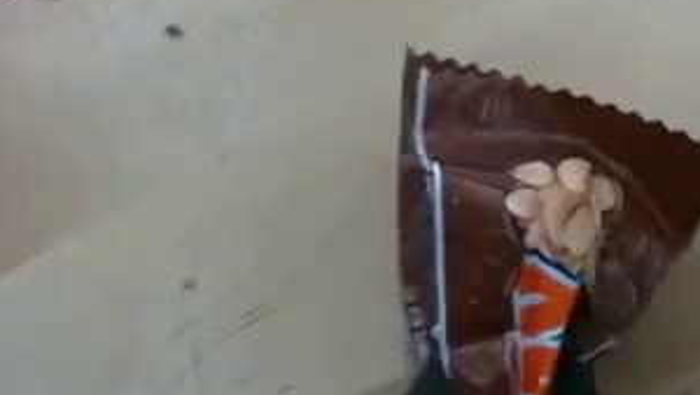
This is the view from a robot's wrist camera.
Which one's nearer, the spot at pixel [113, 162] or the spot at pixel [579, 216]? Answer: the spot at pixel [579, 216]
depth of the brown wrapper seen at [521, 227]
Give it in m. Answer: 0.090 m
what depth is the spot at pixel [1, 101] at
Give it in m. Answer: 0.129 m
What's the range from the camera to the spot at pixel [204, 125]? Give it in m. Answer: 0.122 m
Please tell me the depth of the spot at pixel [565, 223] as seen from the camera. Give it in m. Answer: 0.089 m
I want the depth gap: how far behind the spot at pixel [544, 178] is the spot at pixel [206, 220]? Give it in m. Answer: 0.033 m
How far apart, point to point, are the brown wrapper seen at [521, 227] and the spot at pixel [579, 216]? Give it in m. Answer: 0.007 m
